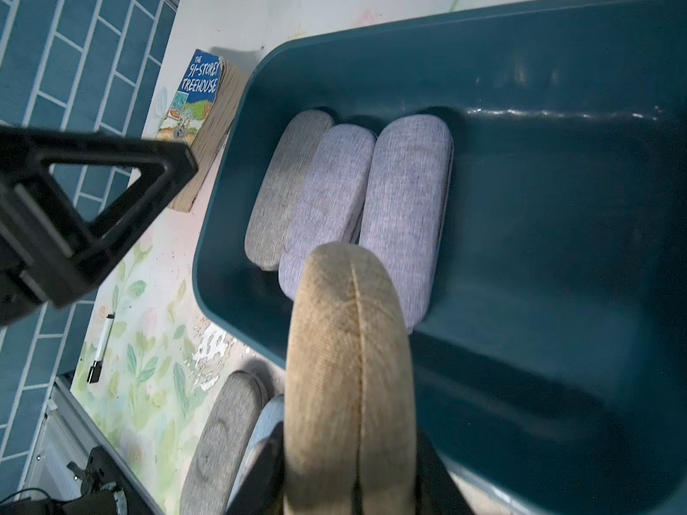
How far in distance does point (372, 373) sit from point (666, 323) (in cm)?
19.2

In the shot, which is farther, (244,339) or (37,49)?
(37,49)

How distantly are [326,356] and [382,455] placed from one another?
25 mm

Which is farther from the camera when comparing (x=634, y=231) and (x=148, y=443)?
(x=148, y=443)

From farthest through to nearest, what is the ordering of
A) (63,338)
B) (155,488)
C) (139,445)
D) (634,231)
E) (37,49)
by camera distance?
1. (63,338)
2. (37,49)
3. (139,445)
4. (155,488)
5. (634,231)

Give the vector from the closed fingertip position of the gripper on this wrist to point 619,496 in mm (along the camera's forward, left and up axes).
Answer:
(38, -127, -49)

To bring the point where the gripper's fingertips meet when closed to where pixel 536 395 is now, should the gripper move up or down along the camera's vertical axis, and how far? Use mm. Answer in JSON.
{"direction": "down", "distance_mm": 34}

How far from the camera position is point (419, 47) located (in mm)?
218

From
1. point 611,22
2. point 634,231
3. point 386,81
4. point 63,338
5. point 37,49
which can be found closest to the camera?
point 611,22

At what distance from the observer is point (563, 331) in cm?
19.6

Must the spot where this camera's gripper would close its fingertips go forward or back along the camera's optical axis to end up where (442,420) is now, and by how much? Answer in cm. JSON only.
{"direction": "forward", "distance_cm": 9.2}

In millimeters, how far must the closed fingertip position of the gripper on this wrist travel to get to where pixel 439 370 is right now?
155

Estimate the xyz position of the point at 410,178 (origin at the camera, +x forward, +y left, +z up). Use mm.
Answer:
(222, -50, 55)

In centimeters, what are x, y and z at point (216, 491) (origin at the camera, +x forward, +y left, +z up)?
(27.3, 12.4, -21.1)

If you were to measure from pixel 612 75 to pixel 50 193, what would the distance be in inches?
12.15

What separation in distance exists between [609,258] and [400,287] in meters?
0.134

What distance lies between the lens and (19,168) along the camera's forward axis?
4.08 inches

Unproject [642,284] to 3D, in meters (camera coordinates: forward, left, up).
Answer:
(0.183, -0.184, -0.016)

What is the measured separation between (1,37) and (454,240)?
0.666 meters

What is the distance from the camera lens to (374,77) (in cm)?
26.1

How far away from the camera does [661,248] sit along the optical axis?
7.15 inches

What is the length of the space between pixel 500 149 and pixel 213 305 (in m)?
0.274

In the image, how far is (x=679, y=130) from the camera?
187 mm

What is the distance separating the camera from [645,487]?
12.9cm

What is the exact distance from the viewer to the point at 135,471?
15.26 inches

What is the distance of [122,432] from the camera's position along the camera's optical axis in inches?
16.37

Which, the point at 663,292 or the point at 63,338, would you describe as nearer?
the point at 663,292
